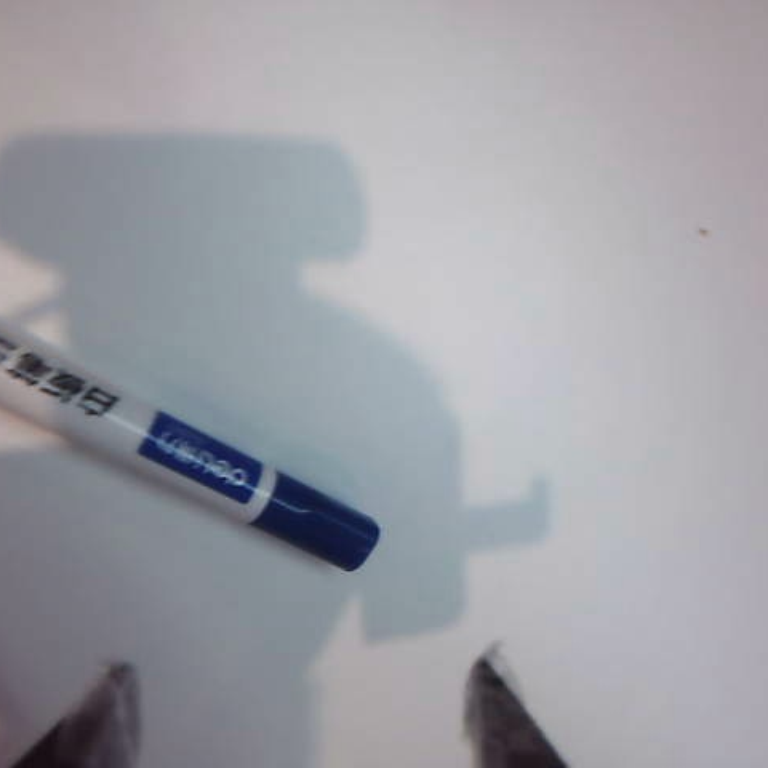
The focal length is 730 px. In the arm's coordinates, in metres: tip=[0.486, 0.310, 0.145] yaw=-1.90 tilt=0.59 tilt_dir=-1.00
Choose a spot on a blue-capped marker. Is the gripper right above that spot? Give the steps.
Blue-capped marker: pixel (128, 420)
Spot straight below the gripper: (209, 509)
Gap right in the image ≈ -0.018 m
Gap up in the image ≈ 0.021 m
Image right, in the arm's axes = (cos(yaw), sin(yaw)) = (cos(-1.90), sin(-1.90)) = (-0.323, -0.946)
Image up, in the arm's axes = (-sin(yaw), cos(yaw)) = (0.946, -0.323)
Move = gap right × image right + gap up × image up = -0.018 × (-0.323, -0.946) + 0.021 × (0.946, -0.323) = (0.026, 0.010) m
New position = tip + move = (0.486, 0.310) + (0.026, 0.010) = (0.512, 0.320) m
Distance to move = √(0.026² + 0.010²) = 0.028 m
Lined up (within 0.02 m)? 0.028 ≥ 0.02, so no
